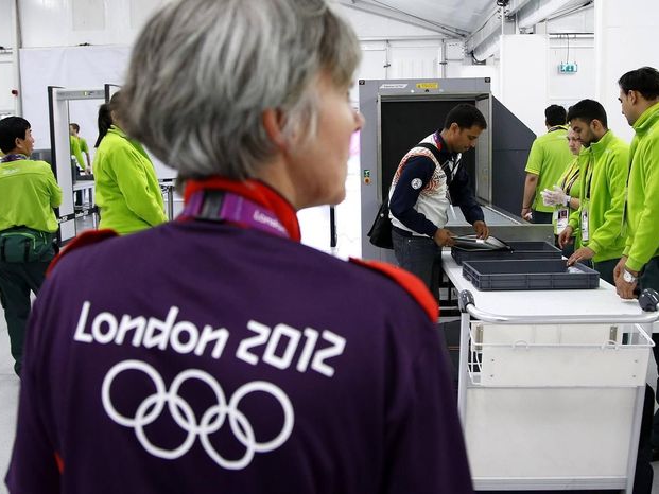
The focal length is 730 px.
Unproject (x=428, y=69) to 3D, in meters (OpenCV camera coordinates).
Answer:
(2.27, -4.08, 16.82)

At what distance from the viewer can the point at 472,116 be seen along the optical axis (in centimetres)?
376

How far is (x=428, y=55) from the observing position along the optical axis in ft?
55.2

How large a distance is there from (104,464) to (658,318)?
203 cm

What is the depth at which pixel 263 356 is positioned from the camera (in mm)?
624

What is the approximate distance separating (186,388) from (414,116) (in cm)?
516

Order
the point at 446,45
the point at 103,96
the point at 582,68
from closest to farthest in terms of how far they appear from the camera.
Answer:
1. the point at 103,96
2. the point at 582,68
3. the point at 446,45

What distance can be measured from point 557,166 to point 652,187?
8.36 ft

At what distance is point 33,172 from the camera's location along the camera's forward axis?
3937 millimetres

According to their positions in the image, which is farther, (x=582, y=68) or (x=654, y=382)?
(x=582, y=68)

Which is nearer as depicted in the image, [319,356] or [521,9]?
[319,356]

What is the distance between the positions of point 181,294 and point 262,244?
8 cm

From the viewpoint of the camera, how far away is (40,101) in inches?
579

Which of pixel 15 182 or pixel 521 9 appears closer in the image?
pixel 15 182

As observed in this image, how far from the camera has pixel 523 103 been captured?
803 cm

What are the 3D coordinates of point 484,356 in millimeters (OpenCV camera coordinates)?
(505, 358, 2388)

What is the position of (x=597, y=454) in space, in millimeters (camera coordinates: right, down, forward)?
(918, 709, 2499)

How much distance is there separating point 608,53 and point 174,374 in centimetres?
511

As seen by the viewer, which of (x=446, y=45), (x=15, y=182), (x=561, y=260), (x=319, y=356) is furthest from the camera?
(x=446, y=45)

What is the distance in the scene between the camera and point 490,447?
2528 millimetres

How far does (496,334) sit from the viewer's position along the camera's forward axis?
2.45m

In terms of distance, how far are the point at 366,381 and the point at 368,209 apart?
486 cm

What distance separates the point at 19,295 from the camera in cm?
404
